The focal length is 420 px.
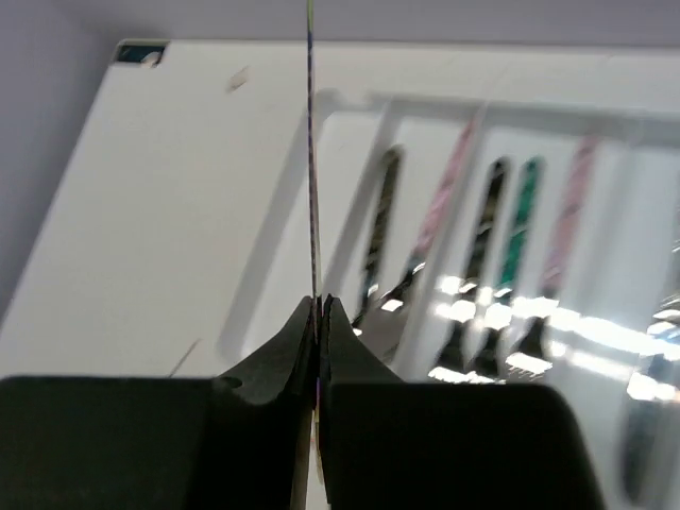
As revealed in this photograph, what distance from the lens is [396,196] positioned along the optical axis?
0.360 meters

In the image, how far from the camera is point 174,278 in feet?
1.502

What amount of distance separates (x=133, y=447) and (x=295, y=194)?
0.388 m

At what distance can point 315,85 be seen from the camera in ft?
1.421

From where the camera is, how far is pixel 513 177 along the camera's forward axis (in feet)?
1.044

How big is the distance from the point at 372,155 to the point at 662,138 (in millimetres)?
206

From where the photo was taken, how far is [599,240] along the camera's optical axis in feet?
0.936

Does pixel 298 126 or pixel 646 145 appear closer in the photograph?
pixel 646 145

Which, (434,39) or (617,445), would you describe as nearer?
(617,445)

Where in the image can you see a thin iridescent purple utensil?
(311, 159)

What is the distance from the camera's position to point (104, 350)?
481 mm

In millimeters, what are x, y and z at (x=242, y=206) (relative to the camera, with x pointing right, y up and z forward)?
(-103, 57, 438)

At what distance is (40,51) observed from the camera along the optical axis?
22.51 inches

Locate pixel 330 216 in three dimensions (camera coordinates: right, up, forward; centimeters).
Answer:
(-0.9, 4.2, 38.6)

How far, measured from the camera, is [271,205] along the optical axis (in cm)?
42.0

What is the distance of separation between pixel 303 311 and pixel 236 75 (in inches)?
17.65

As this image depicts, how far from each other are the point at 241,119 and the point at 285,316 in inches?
9.26

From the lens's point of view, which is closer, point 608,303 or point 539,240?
point 608,303
